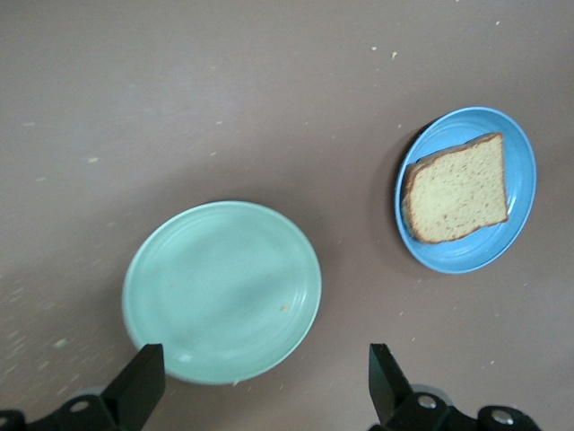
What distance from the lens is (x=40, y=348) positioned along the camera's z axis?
345mm

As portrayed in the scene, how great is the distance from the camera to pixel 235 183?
1.193 ft

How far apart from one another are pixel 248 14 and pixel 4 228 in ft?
1.00

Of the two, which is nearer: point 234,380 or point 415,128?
point 234,380

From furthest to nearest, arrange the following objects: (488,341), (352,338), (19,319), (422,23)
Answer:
(488,341) → (352,338) → (422,23) → (19,319)

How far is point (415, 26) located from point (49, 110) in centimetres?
38.0

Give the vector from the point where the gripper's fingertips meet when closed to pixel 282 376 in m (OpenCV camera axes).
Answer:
(0.002, 0.130, 0.260)

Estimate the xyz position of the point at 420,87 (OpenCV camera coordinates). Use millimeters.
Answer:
(150, -151, 397)

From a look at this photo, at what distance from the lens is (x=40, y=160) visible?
1.029ft

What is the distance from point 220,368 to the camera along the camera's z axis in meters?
0.38

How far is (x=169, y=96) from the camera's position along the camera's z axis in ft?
1.09

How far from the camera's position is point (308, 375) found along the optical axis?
43.3 centimetres

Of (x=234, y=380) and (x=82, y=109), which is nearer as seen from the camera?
(x=82, y=109)

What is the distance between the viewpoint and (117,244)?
345 mm

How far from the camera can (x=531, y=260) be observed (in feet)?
1.62

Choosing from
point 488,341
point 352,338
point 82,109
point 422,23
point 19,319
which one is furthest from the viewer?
point 488,341

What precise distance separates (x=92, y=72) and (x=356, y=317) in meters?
0.39

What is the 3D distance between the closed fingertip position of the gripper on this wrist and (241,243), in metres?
0.21

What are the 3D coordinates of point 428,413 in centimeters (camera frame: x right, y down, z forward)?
(3.9, 5.5, 9.8)

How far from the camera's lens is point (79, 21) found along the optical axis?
0.30 m

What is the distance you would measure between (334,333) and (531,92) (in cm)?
39.3

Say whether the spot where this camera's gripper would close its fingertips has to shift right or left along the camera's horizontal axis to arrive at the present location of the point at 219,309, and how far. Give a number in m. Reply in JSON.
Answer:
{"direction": "left", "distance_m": 0.067}

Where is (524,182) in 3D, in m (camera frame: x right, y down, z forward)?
(0.297, -0.046, 0.437)

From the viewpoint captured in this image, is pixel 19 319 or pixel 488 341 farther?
pixel 488 341

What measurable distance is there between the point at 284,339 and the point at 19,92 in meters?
0.35

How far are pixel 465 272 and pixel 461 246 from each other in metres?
0.05

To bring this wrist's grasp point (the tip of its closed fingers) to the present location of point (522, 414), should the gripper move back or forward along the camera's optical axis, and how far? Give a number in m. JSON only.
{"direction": "back", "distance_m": 0.069}
